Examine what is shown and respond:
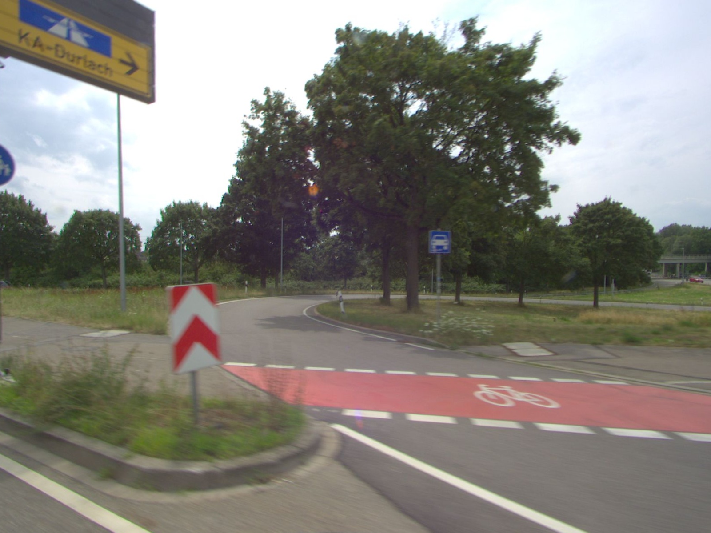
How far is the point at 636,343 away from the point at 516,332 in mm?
3020

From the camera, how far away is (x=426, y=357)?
9728 mm

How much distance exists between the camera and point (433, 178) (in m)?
15.6

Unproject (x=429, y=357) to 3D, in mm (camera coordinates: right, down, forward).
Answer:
(1625, 1951, 9750)

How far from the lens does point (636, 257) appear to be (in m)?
53.6

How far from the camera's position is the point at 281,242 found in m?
45.7

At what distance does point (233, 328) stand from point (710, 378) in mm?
11361

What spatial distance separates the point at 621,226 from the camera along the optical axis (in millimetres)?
54238

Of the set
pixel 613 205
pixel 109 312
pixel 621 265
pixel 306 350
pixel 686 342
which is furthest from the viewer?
pixel 621 265

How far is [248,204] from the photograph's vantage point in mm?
42884

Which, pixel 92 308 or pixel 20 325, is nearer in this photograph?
pixel 20 325

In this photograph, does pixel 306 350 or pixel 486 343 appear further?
pixel 486 343

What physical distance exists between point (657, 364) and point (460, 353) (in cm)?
385

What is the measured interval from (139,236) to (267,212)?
89.9 ft

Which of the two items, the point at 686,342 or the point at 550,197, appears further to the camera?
the point at 550,197

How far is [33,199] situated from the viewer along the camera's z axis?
52.6 meters

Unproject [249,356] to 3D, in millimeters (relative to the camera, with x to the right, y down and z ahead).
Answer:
(-2120, 1727, 8550)

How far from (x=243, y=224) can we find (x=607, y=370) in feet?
124

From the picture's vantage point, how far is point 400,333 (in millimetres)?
13186

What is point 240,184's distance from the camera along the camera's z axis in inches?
1830

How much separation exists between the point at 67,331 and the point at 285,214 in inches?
420

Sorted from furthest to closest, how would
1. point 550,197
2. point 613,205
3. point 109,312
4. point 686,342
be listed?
point 613,205 → point 550,197 → point 109,312 → point 686,342

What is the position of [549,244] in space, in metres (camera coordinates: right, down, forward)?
(21.85, -2.32, 50.84)
